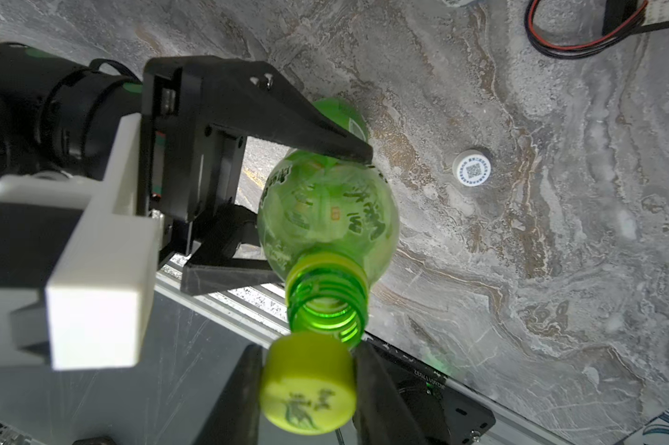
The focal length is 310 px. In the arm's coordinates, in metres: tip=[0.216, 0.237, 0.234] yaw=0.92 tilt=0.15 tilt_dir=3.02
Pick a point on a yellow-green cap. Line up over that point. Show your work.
Yellow-green cap: at (303, 404)
Where the gripper would land: (312, 363)
Gap right in the picture: about -0.001 m
Gap up in the picture: about 0.002 m
Picture right, in the arm's axes = (cos(yaw), sin(yaw)) = (cos(0.92), sin(0.92)) = (0.606, 0.796)
Picture up, in the arm's axes = (-sin(yaw), cos(yaw)) = (-0.796, 0.606)
Move = gap right * picture right + gap up * picture up = -0.001 * (0.606, 0.796) + 0.002 * (-0.796, 0.606) = (-0.002, 0.000) m
New position = tip + move = (0.216, 0.237) + (-0.002, 0.000) = (0.214, 0.237) m
Distance to move = sqrt((-0.002)^2 + 0.000^2) = 0.002 m
Lined up before the move (within 0.02 m)? 0.002 < 0.02, so yes
